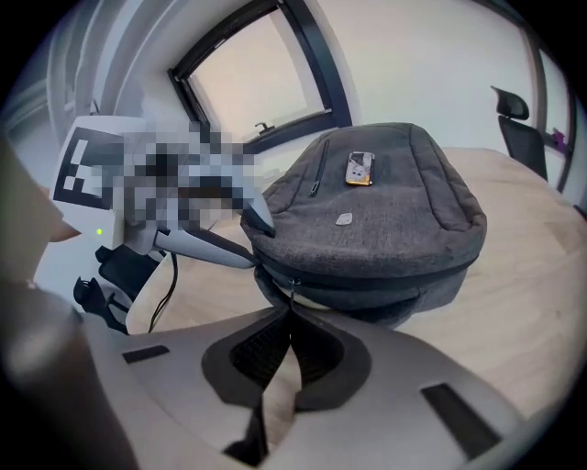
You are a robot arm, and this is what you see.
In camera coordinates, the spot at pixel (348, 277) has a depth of 9.3 centimeters.
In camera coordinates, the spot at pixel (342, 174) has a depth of 22.1 centimeters.
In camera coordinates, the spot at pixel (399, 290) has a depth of 8.3 centimeters.
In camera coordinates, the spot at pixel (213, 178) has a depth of 10.7 centimeters.
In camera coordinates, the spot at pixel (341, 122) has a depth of 55.8 centimeters.
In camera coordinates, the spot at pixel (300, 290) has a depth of 11.9 centimeters.
